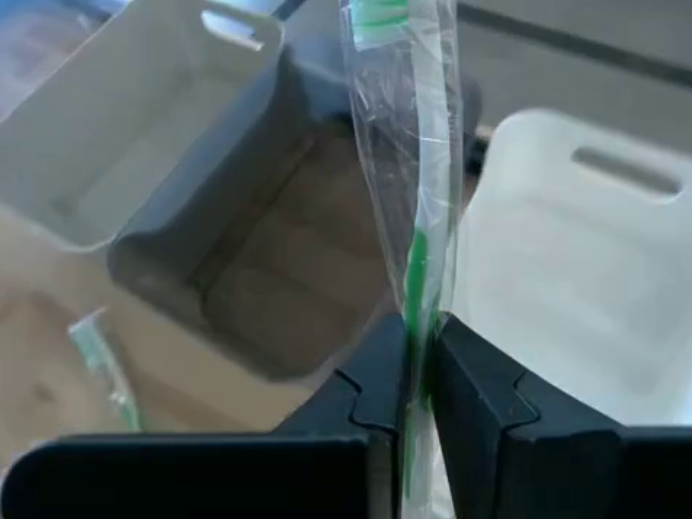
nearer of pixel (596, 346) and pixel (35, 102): Pixel (596, 346)
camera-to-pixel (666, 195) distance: 23.2 centimeters
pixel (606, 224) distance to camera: 26.7 centimeters
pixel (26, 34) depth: 49.7 centimeters
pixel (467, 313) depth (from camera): 28.0 centimeters
